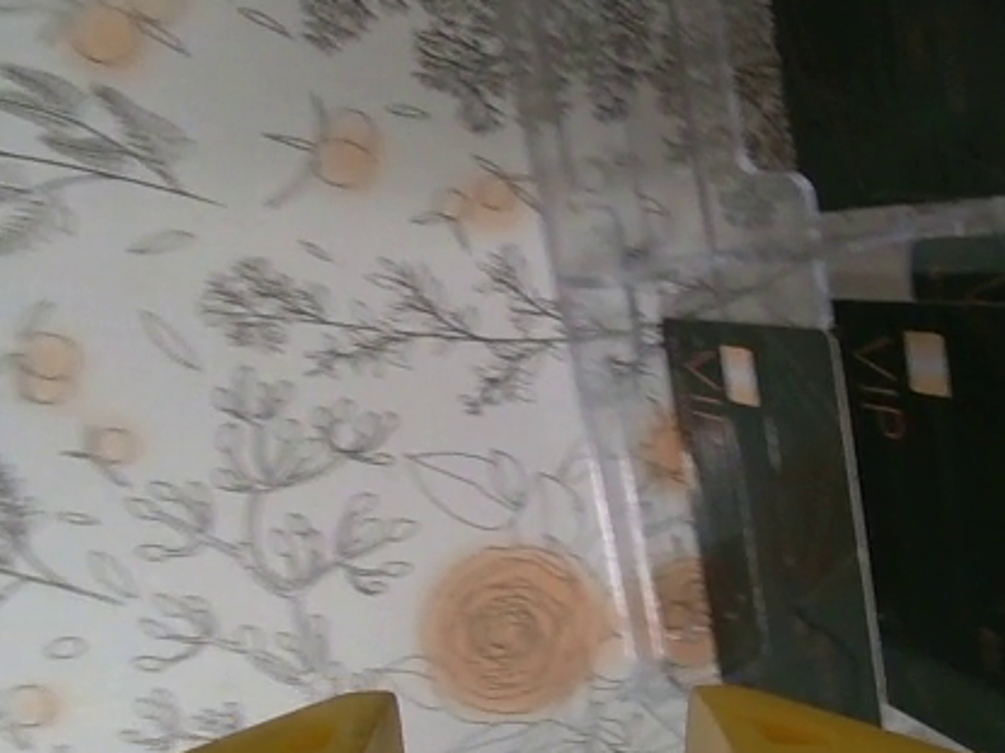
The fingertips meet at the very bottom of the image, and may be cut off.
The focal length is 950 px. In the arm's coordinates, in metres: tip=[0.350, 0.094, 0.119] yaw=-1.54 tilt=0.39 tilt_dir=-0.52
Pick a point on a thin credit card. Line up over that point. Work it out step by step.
Thin credit card: at (960, 386)
Where the gripper would land: (431, 493)
Offset right in the picture ≈ 0.084 m
Offset up in the picture ≈ 0.025 m
Picture right, in the arm's axes = (cos(yaw), sin(yaw)) = (cos(-1.54), sin(-1.54)) = (0.031, -1.000)
Picture up, in the arm's axes = (-sin(yaw), cos(yaw)) = (1.000, 0.031)
Move = offset right × picture right + offset up × picture up = 0.084 × (0.031, -1.000) + 0.025 × (1.000, 0.031) = (0.028, -0.083) m
Target = tip + move = (0.350, 0.094) + (0.028, -0.083) = (0.378, 0.011) m
Distance to move = √(0.028² + (-0.083)²) = 0.088 m
Lined up before moving (within 0.02 m)? 0.088 ≥ 0.02, so no
